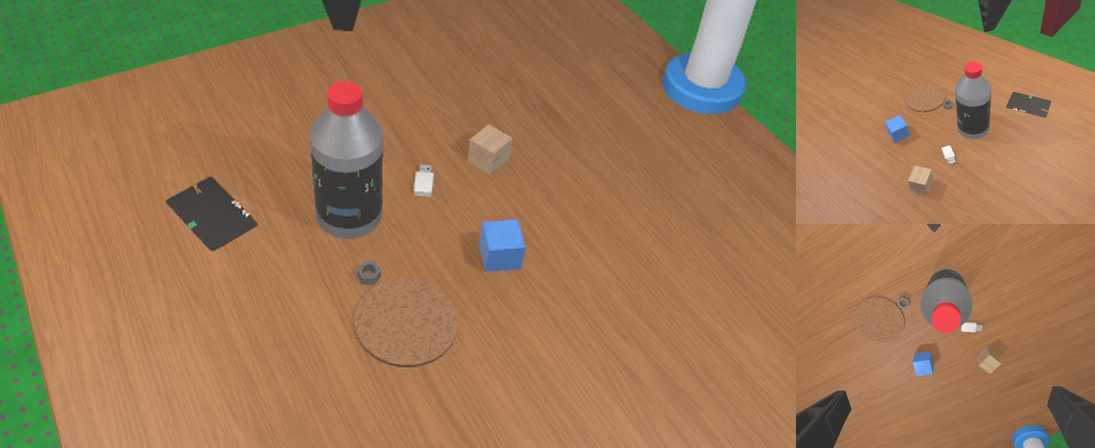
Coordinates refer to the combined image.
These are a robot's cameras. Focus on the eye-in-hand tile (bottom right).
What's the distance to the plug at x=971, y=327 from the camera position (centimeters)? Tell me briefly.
The range from the camera to the plug at x=971, y=327 is 35.4 centimeters.

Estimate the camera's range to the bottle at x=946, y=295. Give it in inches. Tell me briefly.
From the viewpoint of this photo, the bottle at x=946, y=295 is 8.1 inches away.

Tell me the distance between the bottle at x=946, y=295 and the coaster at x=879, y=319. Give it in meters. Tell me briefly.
The distance separating the bottle at x=946, y=295 and the coaster at x=879, y=319 is roughly 0.193 meters.

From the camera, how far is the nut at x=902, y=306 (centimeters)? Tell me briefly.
The z-distance from the camera to the nut at x=902, y=306 is 33.9 centimeters.

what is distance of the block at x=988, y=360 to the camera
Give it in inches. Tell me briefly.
Measured from the camera, the block at x=988, y=360 is 14.1 inches away.

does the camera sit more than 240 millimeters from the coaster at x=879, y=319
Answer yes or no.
Yes

